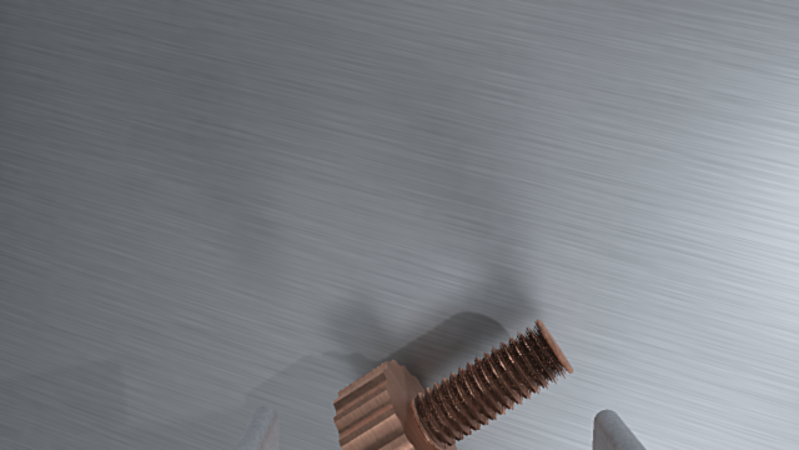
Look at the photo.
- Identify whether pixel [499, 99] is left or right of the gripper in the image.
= right
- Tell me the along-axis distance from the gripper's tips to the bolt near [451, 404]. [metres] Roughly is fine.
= 0.03
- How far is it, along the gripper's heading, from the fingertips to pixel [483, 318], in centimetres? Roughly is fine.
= 6
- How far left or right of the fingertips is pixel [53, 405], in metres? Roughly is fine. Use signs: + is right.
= -0.15
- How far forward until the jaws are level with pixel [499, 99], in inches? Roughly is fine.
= 3
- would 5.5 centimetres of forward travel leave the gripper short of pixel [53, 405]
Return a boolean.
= true
